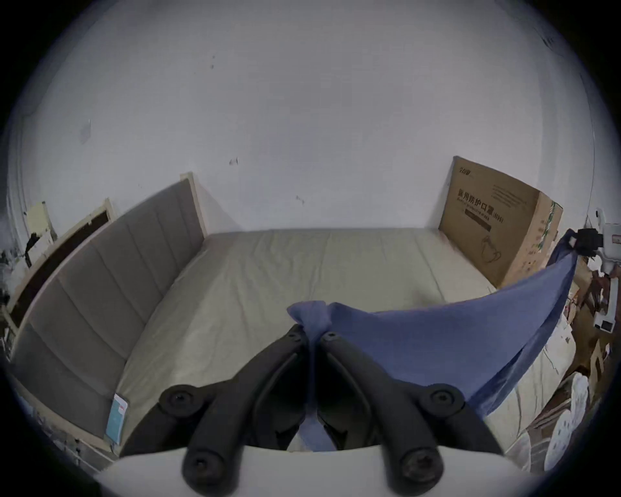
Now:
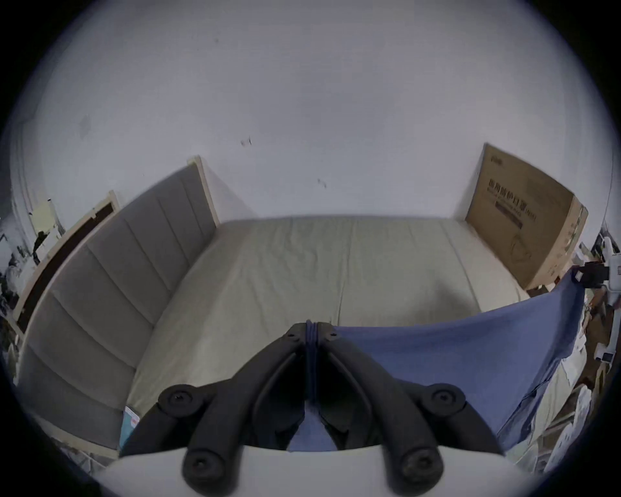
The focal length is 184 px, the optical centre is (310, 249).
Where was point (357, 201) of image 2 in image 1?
[333, 215]
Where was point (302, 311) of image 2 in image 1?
[279, 312]
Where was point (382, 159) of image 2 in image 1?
[354, 176]
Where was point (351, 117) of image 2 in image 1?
[326, 139]
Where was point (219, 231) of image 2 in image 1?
[207, 242]
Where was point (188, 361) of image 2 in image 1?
[176, 352]
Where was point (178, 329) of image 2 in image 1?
[168, 325]
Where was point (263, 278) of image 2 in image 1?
[245, 282]
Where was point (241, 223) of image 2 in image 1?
[227, 235]
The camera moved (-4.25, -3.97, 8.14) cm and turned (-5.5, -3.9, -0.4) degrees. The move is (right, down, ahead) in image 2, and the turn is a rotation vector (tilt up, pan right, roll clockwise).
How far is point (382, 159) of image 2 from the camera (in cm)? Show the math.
Same point in image 1: (354, 176)
Lens distortion: too large to triangulate
Estimated depth: about 73.8 cm
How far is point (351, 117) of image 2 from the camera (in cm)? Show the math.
Same point in image 1: (326, 139)
Lens distortion: too large to triangulate
Estimated depth: about 62.9 cm
